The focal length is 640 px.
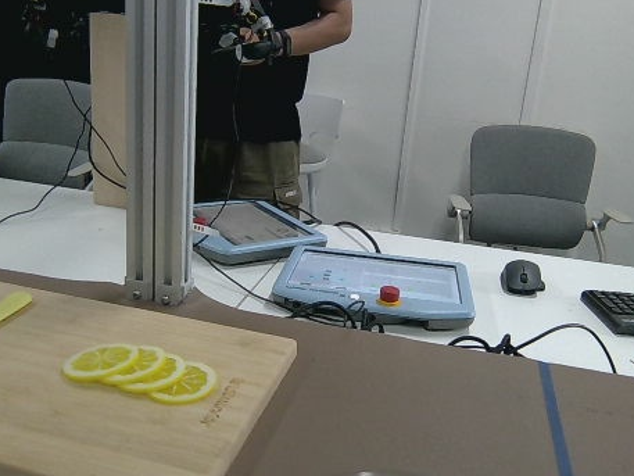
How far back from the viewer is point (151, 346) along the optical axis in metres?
0.55

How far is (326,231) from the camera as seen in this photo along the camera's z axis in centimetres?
130.8

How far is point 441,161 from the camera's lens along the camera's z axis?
2492 millimetres

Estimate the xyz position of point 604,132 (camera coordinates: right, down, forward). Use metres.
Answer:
(1.060, -0.390, 2.355)

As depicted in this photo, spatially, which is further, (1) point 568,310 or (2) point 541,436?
(1) point 568,310

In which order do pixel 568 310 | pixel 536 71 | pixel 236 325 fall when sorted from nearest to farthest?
pixel 236 325 < pixel 568 310 < pixel 536 71

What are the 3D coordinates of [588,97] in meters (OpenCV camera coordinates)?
(0.993, -0.512, 2.328)

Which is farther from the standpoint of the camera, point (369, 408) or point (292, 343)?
point (292, 343)

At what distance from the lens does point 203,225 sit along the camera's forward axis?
118.1 centimetres

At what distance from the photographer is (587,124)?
2.35m

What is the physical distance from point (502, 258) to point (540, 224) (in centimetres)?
108.7

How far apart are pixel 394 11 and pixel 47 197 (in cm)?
150.6

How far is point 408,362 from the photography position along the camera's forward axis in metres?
0.61

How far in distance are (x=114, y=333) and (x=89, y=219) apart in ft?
2.48

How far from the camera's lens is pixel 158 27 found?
594mm

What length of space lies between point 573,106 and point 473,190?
492 mm

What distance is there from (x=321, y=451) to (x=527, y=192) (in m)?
2.00

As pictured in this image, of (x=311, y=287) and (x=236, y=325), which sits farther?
(x=311, y=287)

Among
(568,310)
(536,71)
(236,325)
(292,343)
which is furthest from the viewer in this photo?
(536,71)

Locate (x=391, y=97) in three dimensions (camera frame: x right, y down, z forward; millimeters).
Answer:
(288, -539, 2455)

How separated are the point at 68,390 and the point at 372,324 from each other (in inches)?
19.73

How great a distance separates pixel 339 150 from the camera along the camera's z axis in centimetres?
254.8

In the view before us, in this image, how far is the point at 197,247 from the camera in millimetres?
1114
